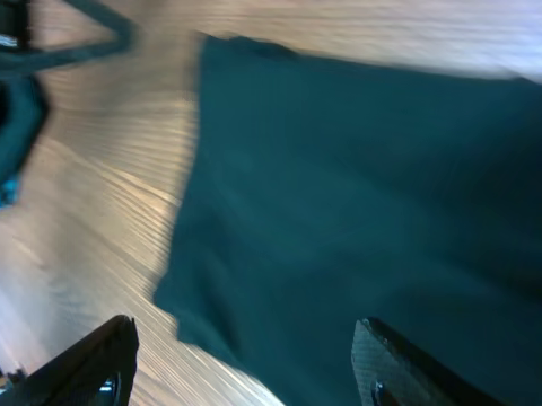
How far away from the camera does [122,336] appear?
83mm

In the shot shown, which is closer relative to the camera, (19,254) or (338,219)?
(338,219)

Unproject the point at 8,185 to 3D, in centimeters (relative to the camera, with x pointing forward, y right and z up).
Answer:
(49.5, -37.7, 2.5)

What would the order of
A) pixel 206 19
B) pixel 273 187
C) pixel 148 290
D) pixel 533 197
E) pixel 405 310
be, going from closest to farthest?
pixel 533 197 < pixel 405 310 < pixel 273 187 < pixel 206 19 < pixel 148 290

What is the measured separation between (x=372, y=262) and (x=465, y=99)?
89 mm

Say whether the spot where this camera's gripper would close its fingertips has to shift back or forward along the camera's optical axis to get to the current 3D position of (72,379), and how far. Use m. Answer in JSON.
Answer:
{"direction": "back", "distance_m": 0.034}

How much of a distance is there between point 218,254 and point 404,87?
161 mm

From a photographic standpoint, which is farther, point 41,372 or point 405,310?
point 405,310

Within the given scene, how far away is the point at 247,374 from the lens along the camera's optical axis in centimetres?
25.3

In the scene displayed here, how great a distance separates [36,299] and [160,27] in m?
0.395

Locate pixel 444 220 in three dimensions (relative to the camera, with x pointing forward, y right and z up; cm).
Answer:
(17.7, 8.1, -0.8)

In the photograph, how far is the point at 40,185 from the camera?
439 mm

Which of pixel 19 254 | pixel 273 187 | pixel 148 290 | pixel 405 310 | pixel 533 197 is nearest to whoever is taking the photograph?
pixel 533 197

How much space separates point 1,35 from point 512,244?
0.249 metres

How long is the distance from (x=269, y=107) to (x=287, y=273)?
0.104 m

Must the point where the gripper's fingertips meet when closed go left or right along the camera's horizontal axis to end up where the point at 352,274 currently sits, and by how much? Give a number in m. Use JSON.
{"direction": "right", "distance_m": 0.052}

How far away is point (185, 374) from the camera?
0.292 m

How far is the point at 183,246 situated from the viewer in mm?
286

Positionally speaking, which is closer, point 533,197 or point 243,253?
point 533,197

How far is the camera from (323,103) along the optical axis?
0.687 ft

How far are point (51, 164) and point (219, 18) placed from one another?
0.291 meters

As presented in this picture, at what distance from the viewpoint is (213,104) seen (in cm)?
25.8

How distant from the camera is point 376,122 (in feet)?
0.632

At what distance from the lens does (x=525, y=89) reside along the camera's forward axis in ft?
0.514

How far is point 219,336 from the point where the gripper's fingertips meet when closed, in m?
0.184

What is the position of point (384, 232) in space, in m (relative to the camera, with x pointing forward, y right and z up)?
(0.194, 0.058, -0.015)

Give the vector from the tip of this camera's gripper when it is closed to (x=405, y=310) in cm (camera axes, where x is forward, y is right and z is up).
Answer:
(9.5, 7.5, -2.0)
